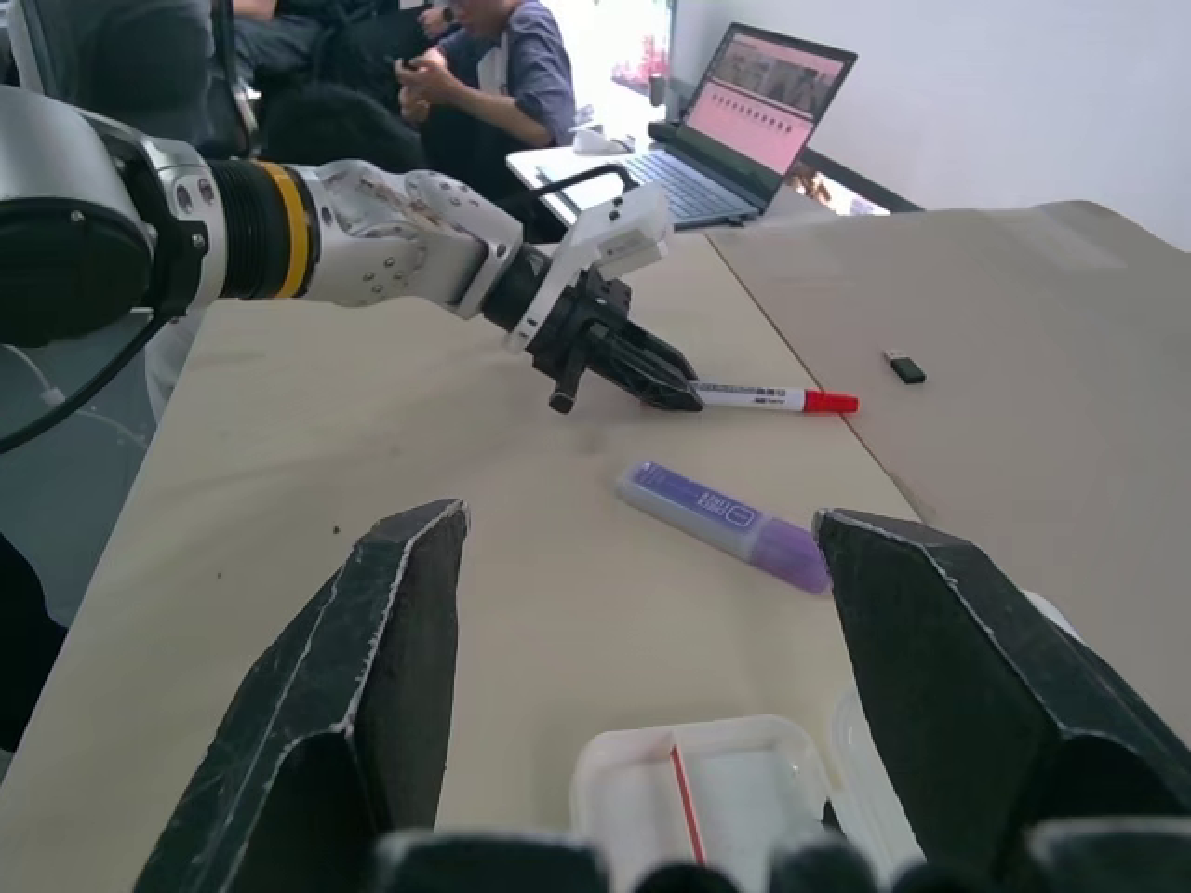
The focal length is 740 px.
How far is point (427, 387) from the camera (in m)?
0.45
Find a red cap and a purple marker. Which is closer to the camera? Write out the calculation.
Red cap: at (821, 400), depth ≈ 42.6 cm
Purple marker: at (730, 525), depth ≈ 33.9 cm
Compare the depths: 33.9 < 42.6
Closer: purple marker
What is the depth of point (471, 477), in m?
0.38
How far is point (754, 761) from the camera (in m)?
0.26
